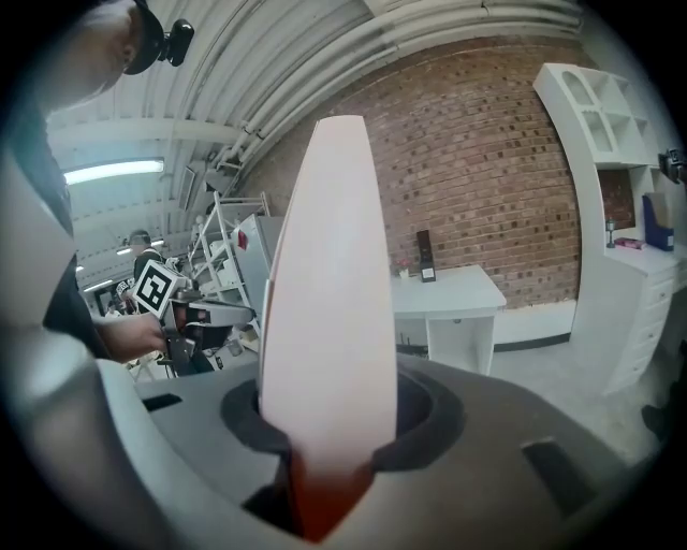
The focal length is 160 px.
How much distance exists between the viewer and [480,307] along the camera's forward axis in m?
0.538

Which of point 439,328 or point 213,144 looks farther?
point 213,144

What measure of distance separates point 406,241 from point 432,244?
192 millimetres

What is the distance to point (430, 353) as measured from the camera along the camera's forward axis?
788 mm

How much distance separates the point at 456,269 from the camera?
1.002 metres

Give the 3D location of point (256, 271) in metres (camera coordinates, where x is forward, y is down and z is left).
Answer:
(1.271, -0.020, 0.736)

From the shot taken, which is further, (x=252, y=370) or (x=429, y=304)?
(x=429, y=304)

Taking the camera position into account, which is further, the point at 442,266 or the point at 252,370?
the point at 442,266

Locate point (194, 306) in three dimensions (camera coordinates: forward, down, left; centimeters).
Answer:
(18.7, 4.9, 21.9)

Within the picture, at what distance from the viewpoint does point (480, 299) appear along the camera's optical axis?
58.2cm

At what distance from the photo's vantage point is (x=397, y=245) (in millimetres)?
1217

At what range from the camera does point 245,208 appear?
63.27 inches

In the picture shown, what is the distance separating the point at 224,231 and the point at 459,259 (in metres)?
2.020

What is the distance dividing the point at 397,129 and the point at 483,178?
698 millimetres

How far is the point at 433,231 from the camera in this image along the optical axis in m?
1.053

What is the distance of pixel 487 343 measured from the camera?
2.052 feet

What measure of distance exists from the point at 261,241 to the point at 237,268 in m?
0.563

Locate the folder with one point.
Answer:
(321, 280)
